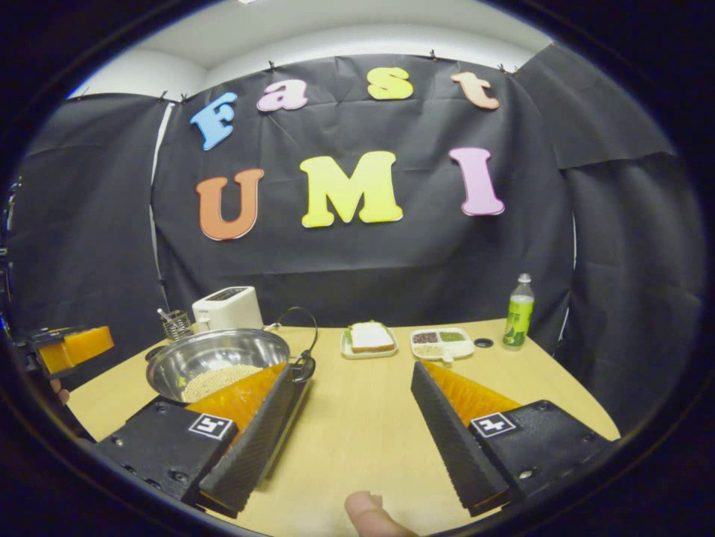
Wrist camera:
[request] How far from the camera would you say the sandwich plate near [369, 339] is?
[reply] Roughly 588 millimeters.
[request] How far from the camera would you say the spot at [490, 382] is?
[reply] Roughly 379 millimeters.
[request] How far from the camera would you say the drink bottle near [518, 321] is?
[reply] Roughly 456 millimeters.
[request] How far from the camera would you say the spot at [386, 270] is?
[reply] Roughly 828 millimeters.
